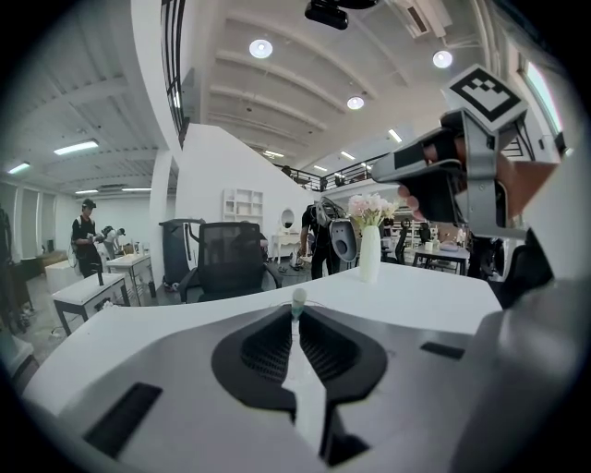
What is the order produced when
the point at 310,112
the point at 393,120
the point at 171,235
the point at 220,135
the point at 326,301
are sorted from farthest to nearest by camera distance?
1. the point at 310,112
2. the point at 393,120
3. the point at 220,135
4. the point at 171,235
5. the point at 326,301

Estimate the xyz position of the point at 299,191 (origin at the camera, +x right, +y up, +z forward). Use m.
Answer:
(0.151, 1.552, 4.717)

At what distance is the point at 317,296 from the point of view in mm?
425

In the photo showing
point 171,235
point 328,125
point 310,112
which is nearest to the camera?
point 171,235

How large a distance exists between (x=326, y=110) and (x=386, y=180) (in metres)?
7.94

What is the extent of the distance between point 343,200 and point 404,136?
4.77 metres

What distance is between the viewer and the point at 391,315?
0.29 m

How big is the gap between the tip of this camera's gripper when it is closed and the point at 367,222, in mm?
462

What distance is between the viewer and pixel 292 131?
22.034ft

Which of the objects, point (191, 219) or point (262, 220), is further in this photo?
point (262, 220)

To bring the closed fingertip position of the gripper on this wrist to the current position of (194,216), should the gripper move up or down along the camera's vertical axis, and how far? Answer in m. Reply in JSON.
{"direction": "up", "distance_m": 0.531}

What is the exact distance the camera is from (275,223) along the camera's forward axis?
4145 millimetres

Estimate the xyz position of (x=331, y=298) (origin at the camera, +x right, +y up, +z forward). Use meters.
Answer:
(0.114, -0.195, 0.407)

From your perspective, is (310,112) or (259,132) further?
(259,132)

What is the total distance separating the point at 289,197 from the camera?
4.45 m

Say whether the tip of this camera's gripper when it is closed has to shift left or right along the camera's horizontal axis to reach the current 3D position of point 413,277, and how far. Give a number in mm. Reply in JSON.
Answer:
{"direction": "right", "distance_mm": 527}

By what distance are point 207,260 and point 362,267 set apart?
100.6 centimetres

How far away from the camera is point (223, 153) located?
10.427 ft

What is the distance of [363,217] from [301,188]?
4.57 m

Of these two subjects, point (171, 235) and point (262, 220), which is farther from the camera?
point (262, 220)

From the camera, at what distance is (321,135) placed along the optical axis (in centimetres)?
703.6

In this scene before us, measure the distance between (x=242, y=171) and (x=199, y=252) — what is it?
3.26 meters

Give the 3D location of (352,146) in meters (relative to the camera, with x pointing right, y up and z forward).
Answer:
(3.037, 4.801, 6.401)

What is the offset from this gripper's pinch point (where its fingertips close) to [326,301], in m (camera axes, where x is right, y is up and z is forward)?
(0.085, -0.143, 0.282)

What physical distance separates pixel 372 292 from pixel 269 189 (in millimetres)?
3995

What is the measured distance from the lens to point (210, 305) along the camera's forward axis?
32.2 cm

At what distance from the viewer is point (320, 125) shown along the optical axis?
20.333ft
